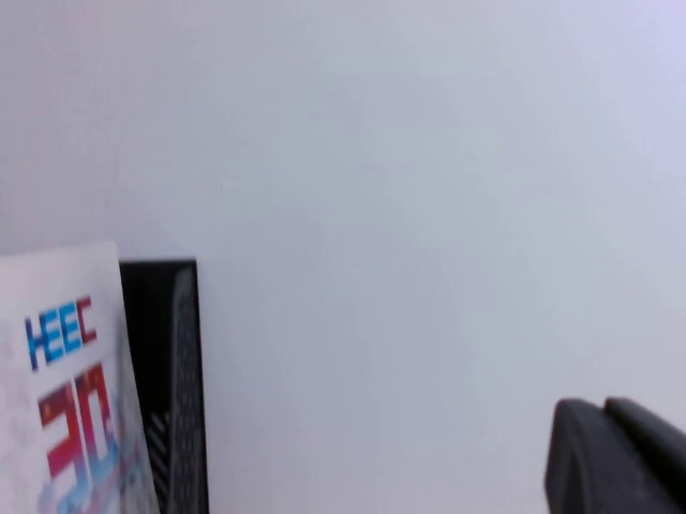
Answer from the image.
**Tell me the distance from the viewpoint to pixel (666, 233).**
50.0cm

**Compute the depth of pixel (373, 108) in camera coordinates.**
48.6cm

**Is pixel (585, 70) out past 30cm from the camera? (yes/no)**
Yes

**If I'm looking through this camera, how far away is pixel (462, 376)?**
51.6cm

